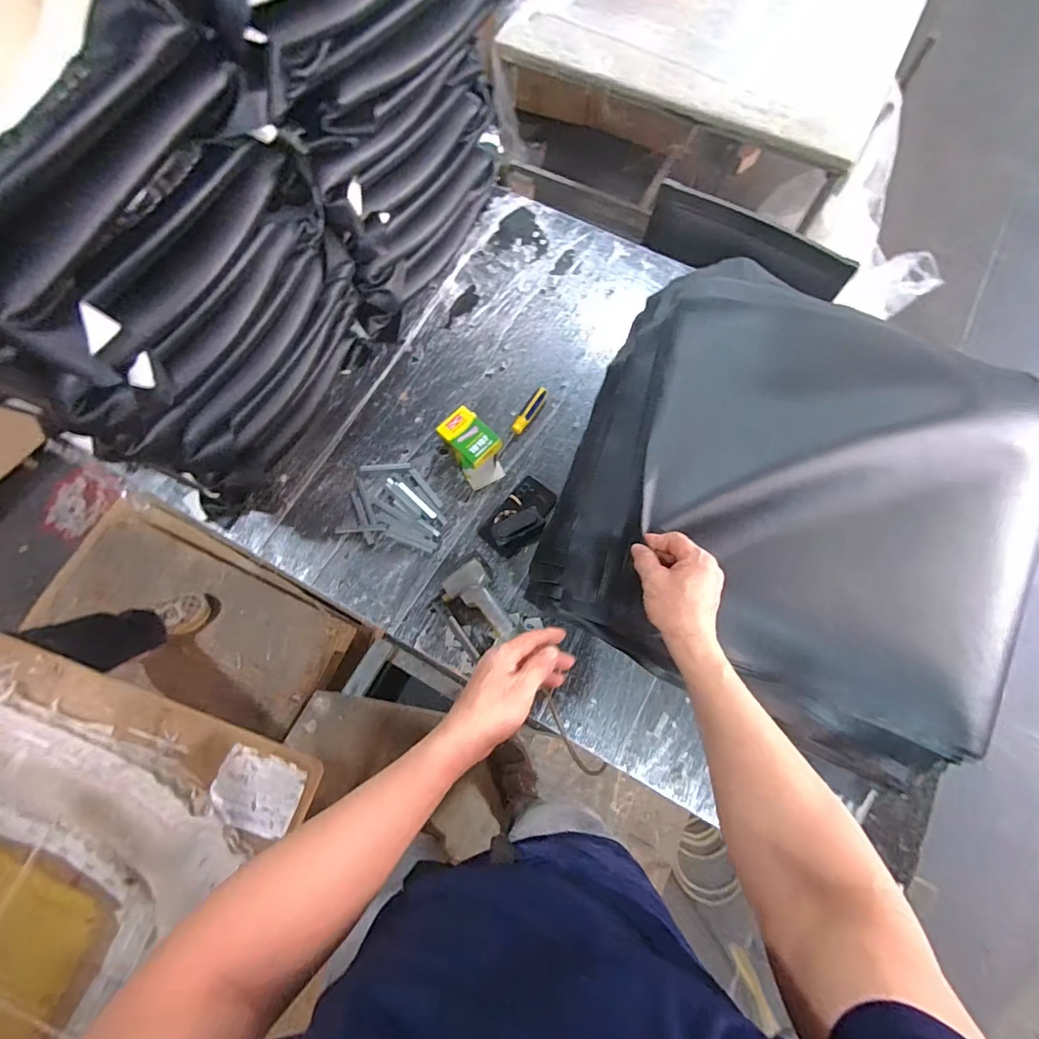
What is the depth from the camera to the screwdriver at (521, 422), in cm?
103.7
